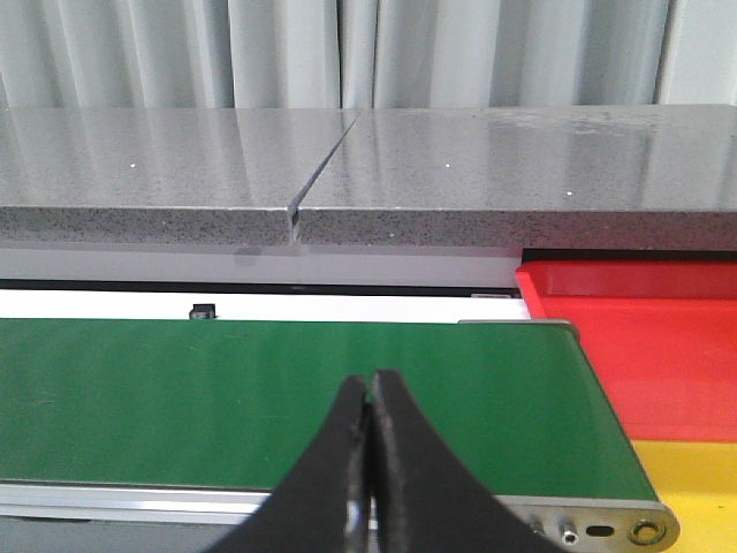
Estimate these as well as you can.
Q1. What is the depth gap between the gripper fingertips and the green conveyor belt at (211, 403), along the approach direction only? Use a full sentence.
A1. Ignoring sideways offset, the green conveyor belt at (211, 403) is ahead of the fingertips along the gripper's axis by 16.6 centimetres.

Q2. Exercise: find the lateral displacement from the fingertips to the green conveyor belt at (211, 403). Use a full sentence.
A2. The horizontal offset in the image from the tool tip to the green conveyor belt at (211, 403) is 8.9 centimetres left.

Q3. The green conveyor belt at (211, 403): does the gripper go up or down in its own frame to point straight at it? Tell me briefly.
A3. The gripper should go down.

